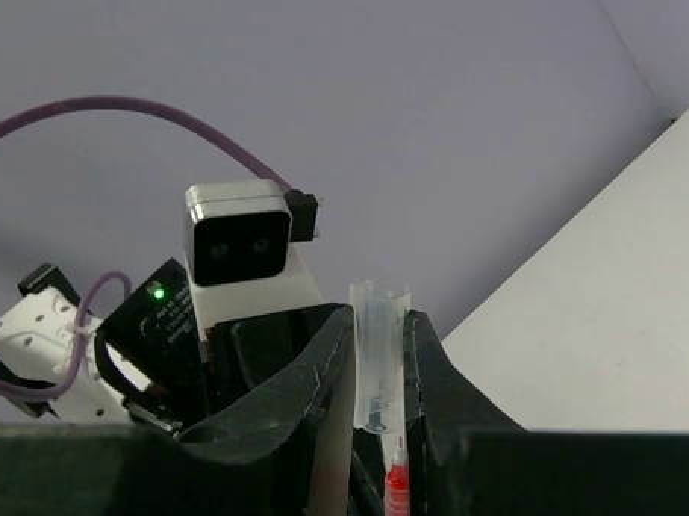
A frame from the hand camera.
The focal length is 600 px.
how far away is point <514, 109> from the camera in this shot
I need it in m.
0.840
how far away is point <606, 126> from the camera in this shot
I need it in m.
0.878
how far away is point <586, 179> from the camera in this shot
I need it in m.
0.884
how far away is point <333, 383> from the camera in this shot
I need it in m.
0.100
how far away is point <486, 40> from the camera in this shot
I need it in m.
0.815
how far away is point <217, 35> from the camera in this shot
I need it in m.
0.732
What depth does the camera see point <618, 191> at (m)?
0.802
